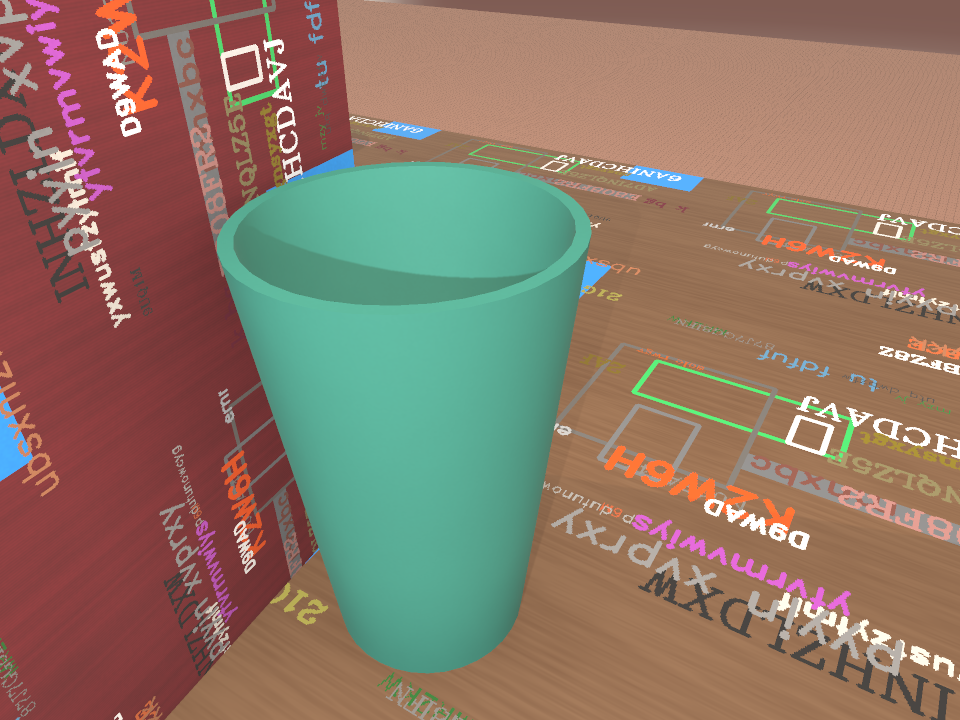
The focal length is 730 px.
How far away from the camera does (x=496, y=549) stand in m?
0.163

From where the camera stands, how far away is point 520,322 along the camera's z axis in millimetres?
124

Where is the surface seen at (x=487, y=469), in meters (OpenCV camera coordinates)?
(0.001, 0.022, 0.143)

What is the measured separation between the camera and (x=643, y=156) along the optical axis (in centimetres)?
247.9

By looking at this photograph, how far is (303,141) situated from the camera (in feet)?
0.552

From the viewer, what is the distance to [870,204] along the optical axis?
211.2 centimetres

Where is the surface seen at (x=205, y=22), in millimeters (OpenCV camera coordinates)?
(-51, -63, 136)

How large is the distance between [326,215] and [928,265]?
1.101ft

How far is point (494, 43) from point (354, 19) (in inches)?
48.56

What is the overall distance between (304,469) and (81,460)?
0.041 m

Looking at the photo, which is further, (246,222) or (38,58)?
(246,222)

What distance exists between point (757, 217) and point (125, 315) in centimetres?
37.8

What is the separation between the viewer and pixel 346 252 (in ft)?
0.579

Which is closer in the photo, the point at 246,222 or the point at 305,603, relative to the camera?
the point at 246,222

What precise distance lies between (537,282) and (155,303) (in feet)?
0.247

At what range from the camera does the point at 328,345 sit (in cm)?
12.1

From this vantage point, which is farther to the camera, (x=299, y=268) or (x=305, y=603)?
(x=305, y=603)

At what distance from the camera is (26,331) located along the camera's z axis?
12.0 centimetres

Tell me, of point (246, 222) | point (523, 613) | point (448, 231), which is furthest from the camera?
point (523, 613)

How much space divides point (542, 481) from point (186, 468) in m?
0.080

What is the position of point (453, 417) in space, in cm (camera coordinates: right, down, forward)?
(-0.5, 1.0, 13.1)

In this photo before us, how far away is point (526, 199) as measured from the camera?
16.5 cm

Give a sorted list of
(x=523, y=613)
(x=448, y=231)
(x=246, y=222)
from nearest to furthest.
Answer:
(x=246, y=222) < (x=448, y=231) < (x=523, y=613)
